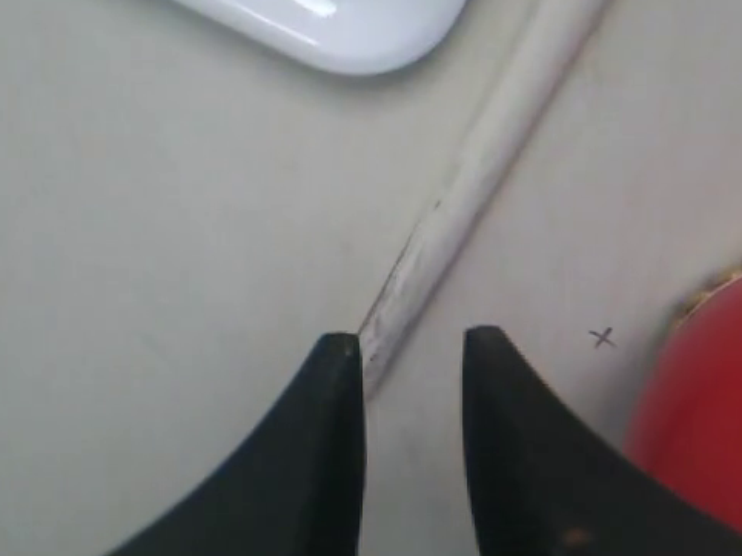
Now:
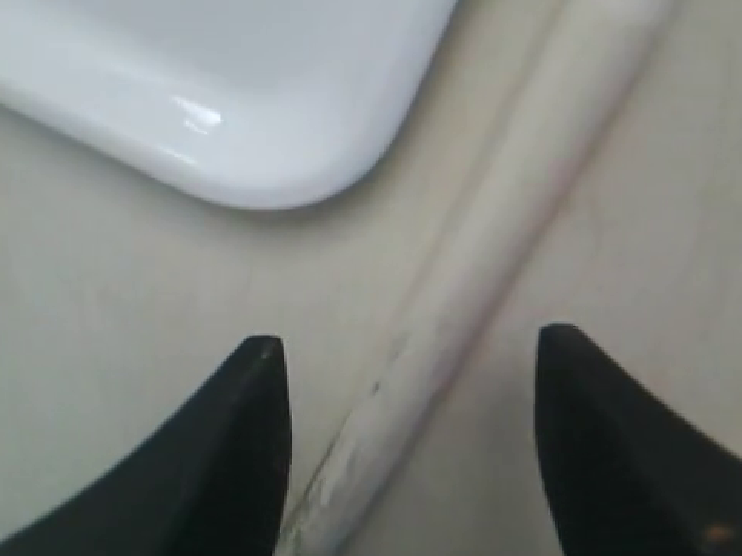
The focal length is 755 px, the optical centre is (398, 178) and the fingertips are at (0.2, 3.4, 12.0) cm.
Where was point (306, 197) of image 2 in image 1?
[393, 64]
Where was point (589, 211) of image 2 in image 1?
[591, 71]
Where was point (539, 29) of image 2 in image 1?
out of view
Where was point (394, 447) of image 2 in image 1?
[449, 248]
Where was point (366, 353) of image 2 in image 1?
[431, 179]
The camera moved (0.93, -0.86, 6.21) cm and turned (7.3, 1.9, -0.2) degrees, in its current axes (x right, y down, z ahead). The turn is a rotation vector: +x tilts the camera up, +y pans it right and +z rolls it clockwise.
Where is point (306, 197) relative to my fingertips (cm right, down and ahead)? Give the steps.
In image 1: (393, 64)
Lens distortion: small
Corrected for the turn = (393, 64) rotated by (-7.3, -1.9, 0.2) degrees = (368, 161)
Disparity in x = 368 − 306 = 62 px
Pixels from centre = 368 − 398 = -30 px
Depth = (focal length × move right − pixels from centre × move ahead) ÷ disparity = (755 × 0.93 − (-30) × 6.21) ÷ 62 = (702.15 − (-186.3)) ÷ 62 = 888.45 ÷ 62 = 14.3 cm
Right of the camera = (x − centre x) × depth ÷ focal length = (306 − 398) × 14.3 ÷ 755 = -1.7 cm
Down from the camera = (y − centre y) × depth ÷ focal length = (197 − 178) × 14.3 ÷ 755 = 0.4 cm
From the fingertips = (right, down, depth) − fingertips = (-1.7, 0.4, 14.3) − (0.2, 3.4, 12.0) = (-1.9, -3.0, 2.3) cm
Between the fingers? no
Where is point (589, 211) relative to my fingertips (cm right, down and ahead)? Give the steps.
In image 1: (591, 71)
Lens distortion: small
Corrected for the turn = (591, 71) rotated by (-7.3, -1.9, 0.2) degrees = (563, 169)
Disparity in y = 169 − 211 = -42 px
Pixels from centre = 169 − 178 = -9 px
Depth = (focal length × move down − pixels from centre × move ahead) ÷ disparity = (755 × (-0.86) − (-9) × 6.21) ÷ (-42) = (-649.3 − (-55.89)) ÷ (-42) = -593.41 ÷ (-42) = 14.1 cm
Right of the camera = (x − centre x) × depth ÷ focal length = (589 − 398) × 14.1 ÷ 755 = 3.6 cm
Down from the camera = (y − centre y) × depth ÷ focal length = (211 − 178) × 14.1 ÷ 755 = 0.6 cm
From the fingertips = (right, down, depth) − fingertips = (3.6, 0.6, 14.1) − (0.2, 3.4, 12.0) = (3.4, -2.8, 2.1) cm
Between the fingers? no
